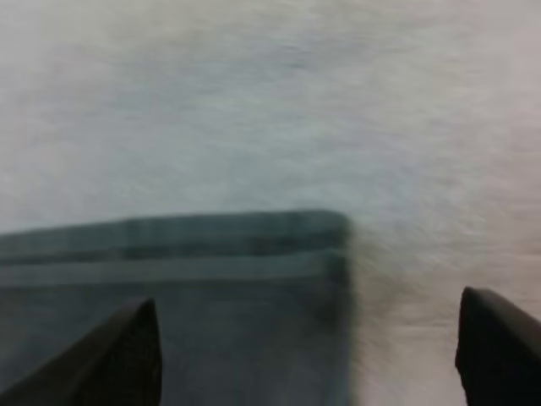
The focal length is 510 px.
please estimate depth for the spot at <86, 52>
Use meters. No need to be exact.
The depth is 0.36 m.

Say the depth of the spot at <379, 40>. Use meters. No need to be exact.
0.30 m.

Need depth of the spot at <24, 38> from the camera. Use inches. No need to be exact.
Maybe 15 in.

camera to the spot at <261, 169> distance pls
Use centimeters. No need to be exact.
Its depth is about 30 cm.

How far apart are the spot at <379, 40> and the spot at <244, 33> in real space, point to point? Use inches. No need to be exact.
Looks like 3 in.

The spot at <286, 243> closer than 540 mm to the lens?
Yes

